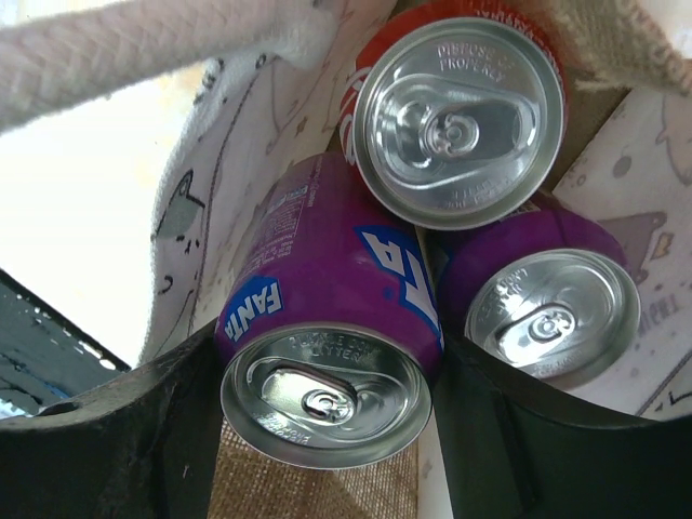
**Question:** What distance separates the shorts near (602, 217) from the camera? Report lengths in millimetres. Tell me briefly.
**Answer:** The camera can't see the shorts from here.

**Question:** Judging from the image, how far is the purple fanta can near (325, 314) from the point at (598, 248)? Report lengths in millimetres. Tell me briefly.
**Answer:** About 85 mm, straight-line.

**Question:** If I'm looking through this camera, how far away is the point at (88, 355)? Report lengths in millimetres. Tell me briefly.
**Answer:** The point at (88, 355) sits about 326 mm away.

